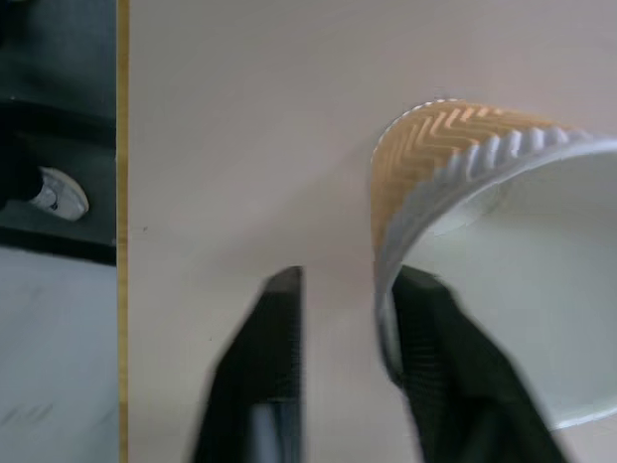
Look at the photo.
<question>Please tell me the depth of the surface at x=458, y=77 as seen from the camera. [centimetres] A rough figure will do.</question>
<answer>approx. 15 centimetres</answer>
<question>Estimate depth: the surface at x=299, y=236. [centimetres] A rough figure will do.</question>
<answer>approx. 18 centimetres</answer>
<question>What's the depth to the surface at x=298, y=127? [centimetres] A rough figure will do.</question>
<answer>approx. 16 centimetres</answer>
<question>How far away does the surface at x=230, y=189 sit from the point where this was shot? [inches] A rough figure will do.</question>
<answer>approx. 7 inches</answer>
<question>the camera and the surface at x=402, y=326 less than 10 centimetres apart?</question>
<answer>yep</answer>
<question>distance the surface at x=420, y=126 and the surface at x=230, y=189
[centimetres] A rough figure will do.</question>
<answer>approx. 9 centimetres</answer>
